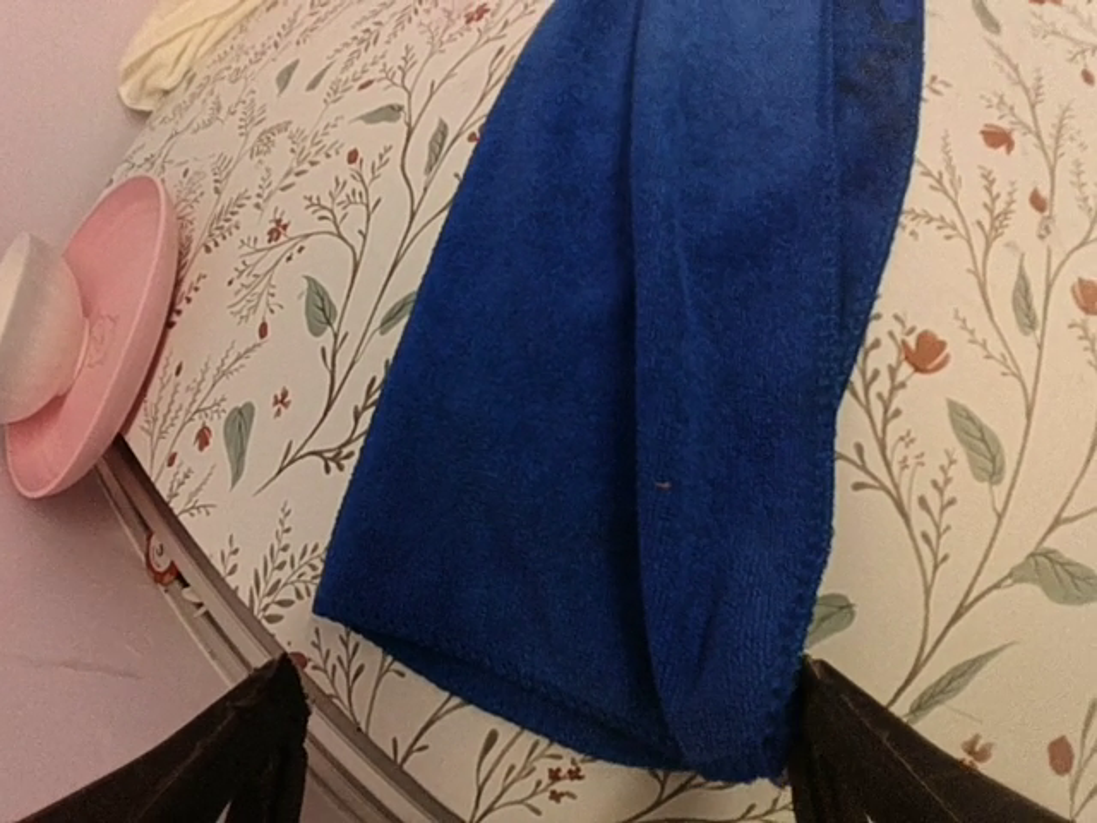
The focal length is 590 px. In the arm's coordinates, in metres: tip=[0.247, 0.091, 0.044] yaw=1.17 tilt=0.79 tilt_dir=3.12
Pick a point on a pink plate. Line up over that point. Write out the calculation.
Pink plate: at (124, 249)
Where the gripper would land: (604, 665)
Offset right in the image ≈ -0.295 m
Offset up in the image ≈ 0.198 m
Image right, in the arm's axes = (cos(yaw), sin(yaw)) = (cos(1.17), sin(1.17)) = (0.390, 0.921)
Image up, in the arm's axes = (-sin(yaw), cos(yaw)) = (-0.921, 0.390)
Move = offset right · image right + offset up · image up = -0.295 · (0.390, 0.921) + 0.198 · (-0.921, 0.390) = (-0.297, -0.194) m
Goal = tip + move = (0.247, 0.091) + (-0.297, -0.194) = (-0.050, -0.103) m
Distance to move = √((-0.297)² + (-0.194)²) = 0.355 m
Lined up to begin with (within 0.02 m)? 0.355 ≥ 0.02, so no
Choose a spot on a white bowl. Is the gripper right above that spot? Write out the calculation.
White bowl: at (43, 326)
Where the gripper would land: (604, 665)
Offset right in the image ≈ -0.293 m
Offset up in the image ≈ 0.131 m
Image right, in the arm's axes = (cos(yaw), sin(yaw)) = (cos(1.17), sin(1.17)) = (0.390, 0.921)
Image up, in the arm's axes = (-sin(yaw), cos(yaw)) = (-0.921, 0.390)
Move = offset right · image right + offset up · image up = -0.293 · (0.390, 0.921) + 0.131 · (-0.921, 0.390) = (-0.235, -0.219) m
Goal = tip + move = (0.247, 0.091) + (-0.235, -0.219) = (0.012, -0.128) m
Distance to move = √((-0.235)² + (-0.219)²) = 0.321 m
Lined up (within 0.02 m)? 0.321 ≥ 0.02, so no
